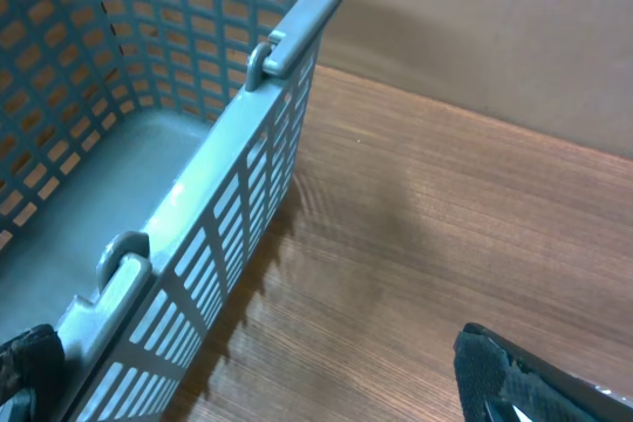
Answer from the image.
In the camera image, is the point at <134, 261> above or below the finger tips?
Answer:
In the camera image, the point at <134, 261> is above the finger tips.
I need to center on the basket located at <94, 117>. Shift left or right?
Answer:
For the basket located at <94, 117>, it's left.
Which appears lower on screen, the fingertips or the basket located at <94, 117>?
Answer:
The fingertips are lower in the frame.
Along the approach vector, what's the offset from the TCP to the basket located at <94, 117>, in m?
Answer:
0.376m in the pointing direction.
